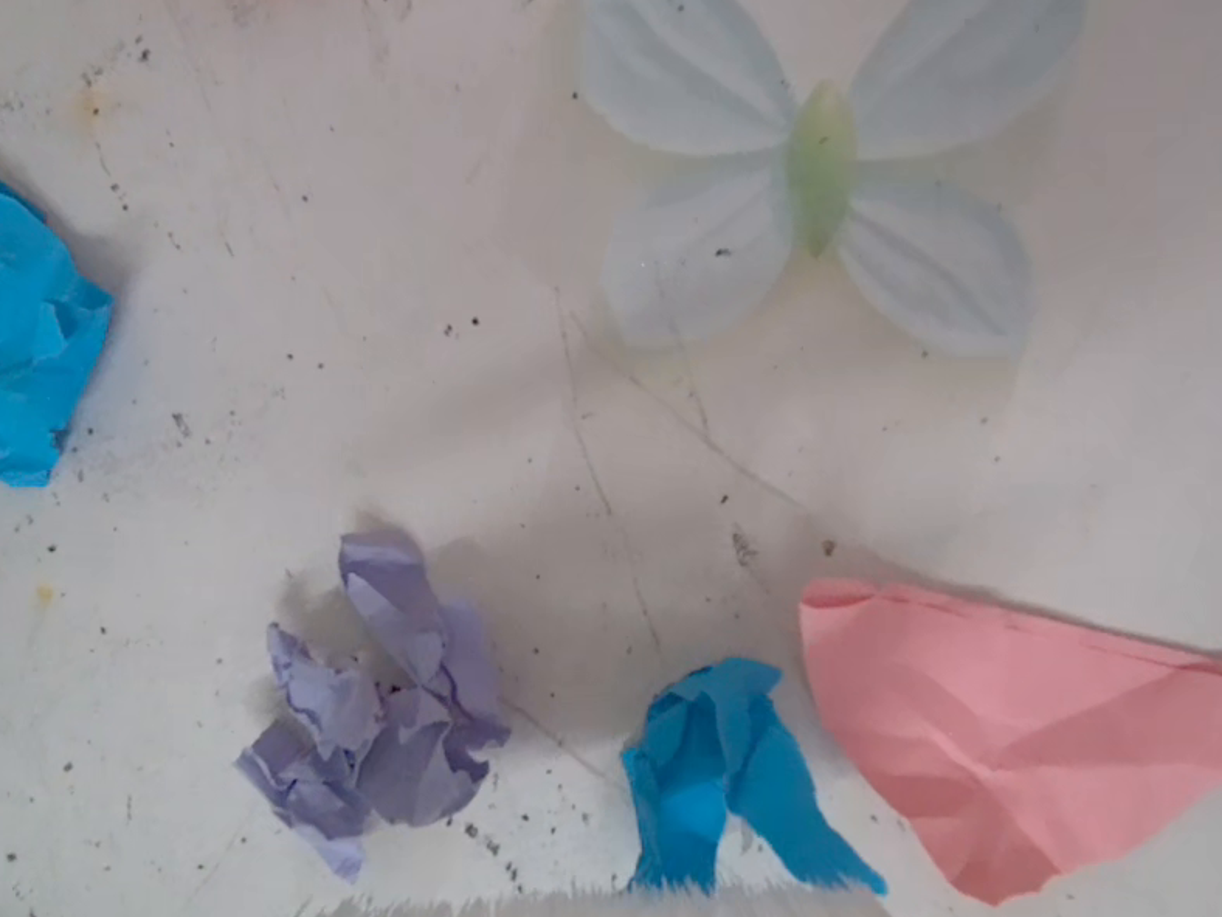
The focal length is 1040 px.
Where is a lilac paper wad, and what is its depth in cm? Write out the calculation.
Position in the image: (379, 750)
Endpoints: (272, 804), (469, 607)
Span in pixels = sqrt((469 - 272)^2 + (804 - 607)^2) = 279 px
True span: about 5.7 cm
Distance from the camera = focal length * true span / span in pixels = 1040 * 5.7 / 279 = 21.2 cm
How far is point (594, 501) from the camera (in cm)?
21.7
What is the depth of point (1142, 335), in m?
0.205
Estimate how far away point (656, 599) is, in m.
0.216
